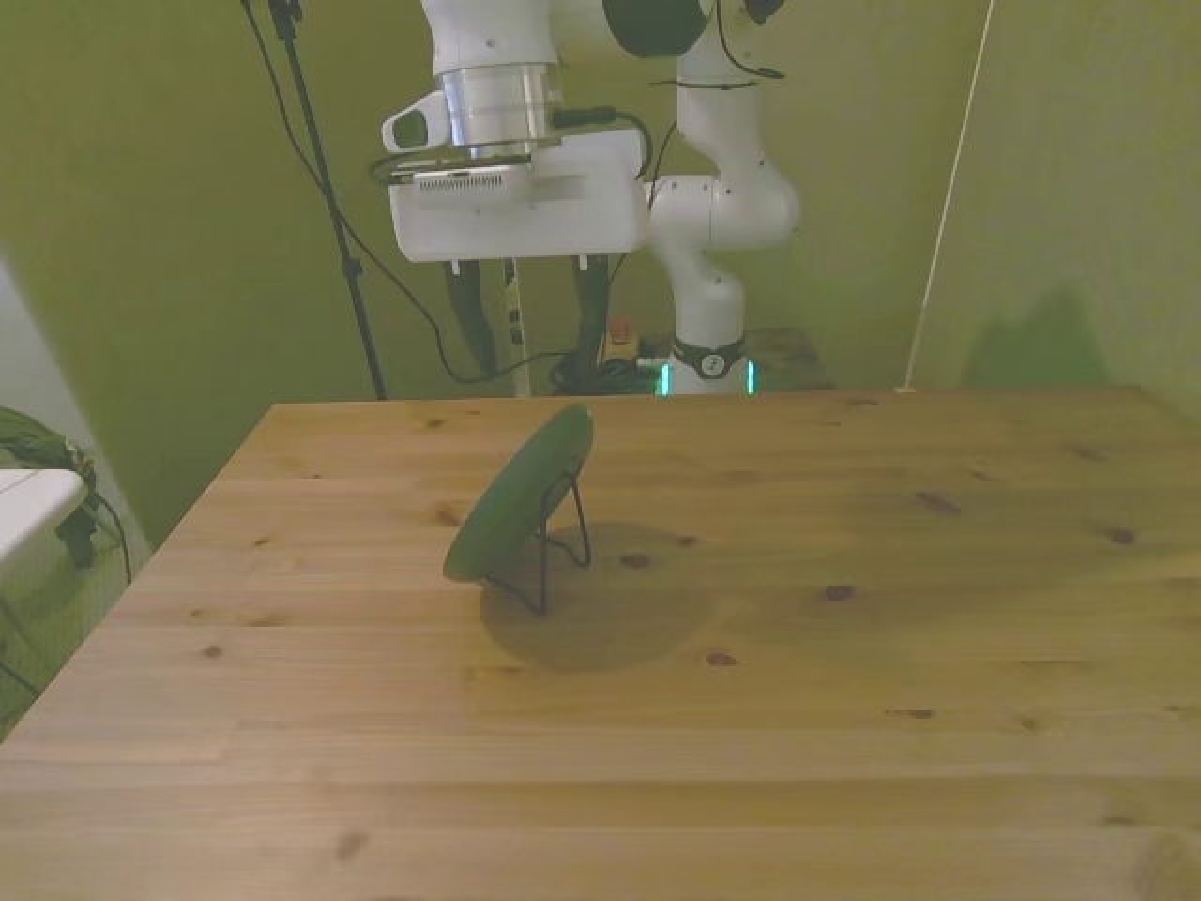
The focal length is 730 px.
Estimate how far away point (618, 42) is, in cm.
51.8
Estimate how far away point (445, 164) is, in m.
0.519
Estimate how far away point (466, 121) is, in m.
0.482
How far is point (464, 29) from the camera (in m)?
0.461
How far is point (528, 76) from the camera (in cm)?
47.4
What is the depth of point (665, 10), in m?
0.487
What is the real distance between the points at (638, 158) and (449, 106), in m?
0.131
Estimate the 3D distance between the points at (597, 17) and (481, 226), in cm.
16.3
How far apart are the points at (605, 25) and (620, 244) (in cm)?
15.4
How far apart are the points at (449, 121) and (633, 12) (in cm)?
14.4
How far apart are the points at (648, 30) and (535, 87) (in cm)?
9.1
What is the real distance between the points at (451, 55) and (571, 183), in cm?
10.9
